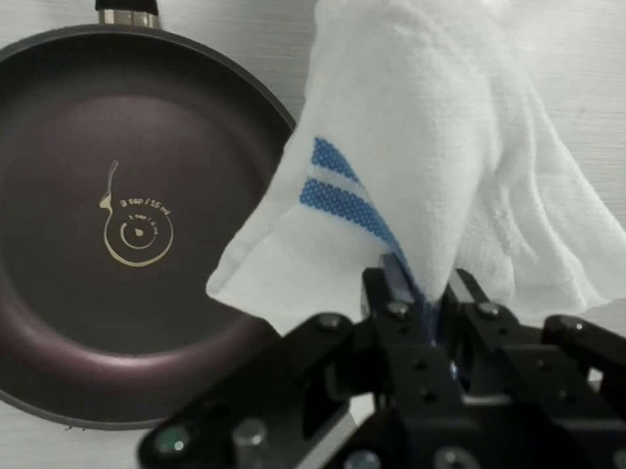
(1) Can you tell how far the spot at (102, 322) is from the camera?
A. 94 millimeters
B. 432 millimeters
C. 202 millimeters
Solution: B
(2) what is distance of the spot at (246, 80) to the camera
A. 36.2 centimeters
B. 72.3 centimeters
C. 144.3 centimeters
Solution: A
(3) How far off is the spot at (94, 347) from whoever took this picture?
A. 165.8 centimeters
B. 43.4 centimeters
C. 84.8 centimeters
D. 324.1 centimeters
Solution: B
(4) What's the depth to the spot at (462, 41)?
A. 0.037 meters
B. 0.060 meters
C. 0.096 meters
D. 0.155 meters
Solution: D
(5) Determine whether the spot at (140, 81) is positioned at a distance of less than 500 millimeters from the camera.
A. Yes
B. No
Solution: A
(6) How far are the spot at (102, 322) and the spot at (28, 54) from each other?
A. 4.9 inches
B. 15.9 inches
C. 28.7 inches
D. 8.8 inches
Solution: D
